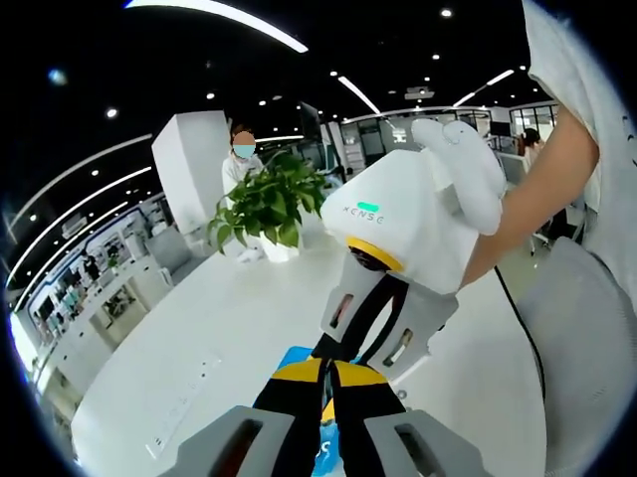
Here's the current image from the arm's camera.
Seen from the camera, of the spot at (237,280) and the spot at (496,310) the further one is the spot at (237,280).
The camera is separated from the spot at (403,264) by 8 cm.
Along the viewing axis, the spot at (353,328) lies beyond the spot at (444,173) by 7 cm.
Of the spot at (362,101) and the spot at (364,277), the camera is farther from the spot at (362,101).
Straight-line distance, the spot at (364,277) to the spot at (444,173): 9 cm.
